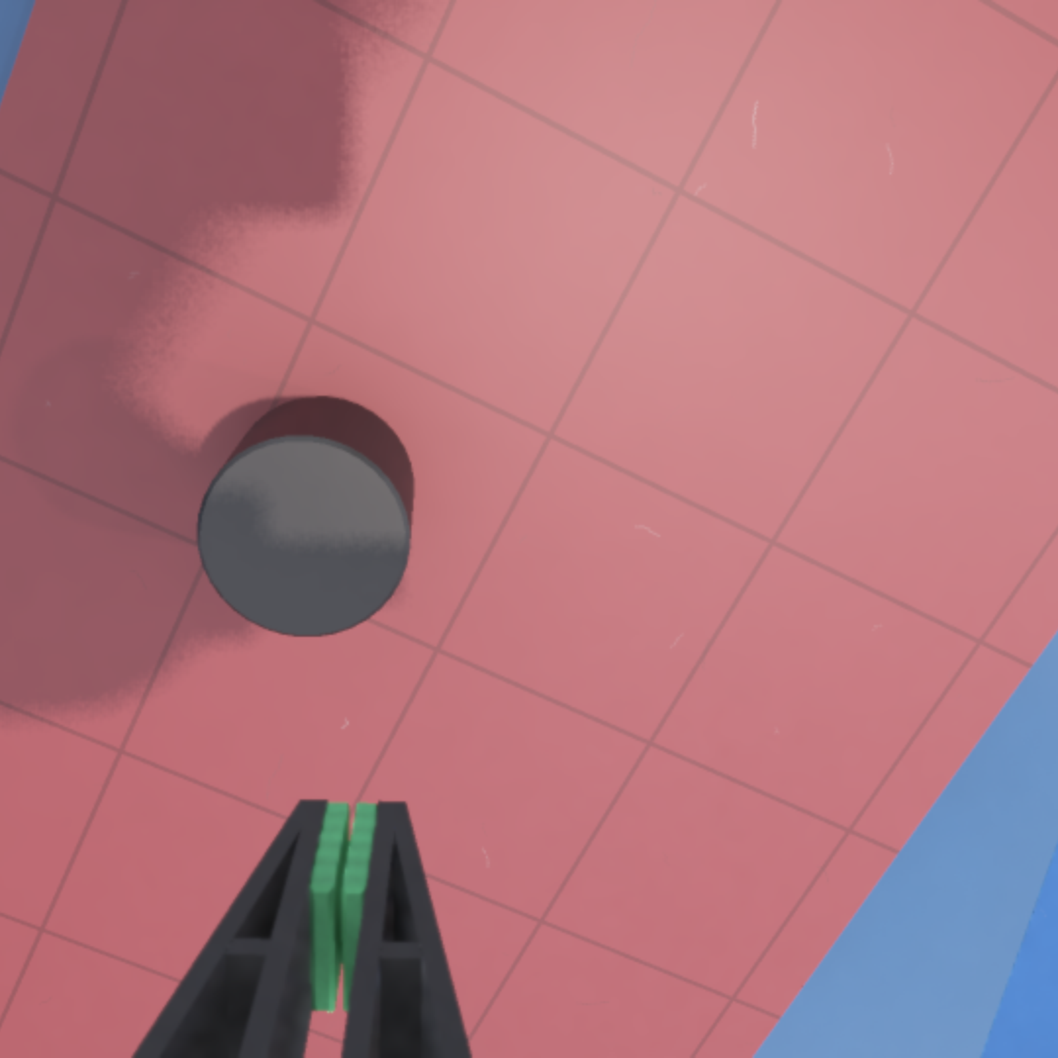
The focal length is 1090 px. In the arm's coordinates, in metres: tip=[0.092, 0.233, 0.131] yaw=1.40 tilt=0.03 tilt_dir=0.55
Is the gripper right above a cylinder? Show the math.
Cylinder: pixel (310, 518)
Going straight down, the gripper lands at: (387, 582)
Offset right in the image ~ -0.014 m
Offset up in the image ~ 0.012 m
Image right, in the arm's axes = (cos(yaw), sin(yaw)) = (cos(1.40), sin(1.40)) = (0.170, 0.985)
Image up, in the arm's axes = (-sin(yaw), cos(yaw)) = (-0.985, 0.170)
Move = offset right * image right + offset up * image up = -0.014 * (0.170, 0.985) + 0.012 * (-0.985, 0.170) = (-0.014, -0.012) m
Target = tip + move = (0.092, 0.233) + (-0.014, -0.012) = (0.078, 0.221) m
Distance to move = sqrt((-0.014)**2 + (-0.012)**2) = 0.018 m
Lined up (within 0.02 m)? 0.018 < 0.02, so yes
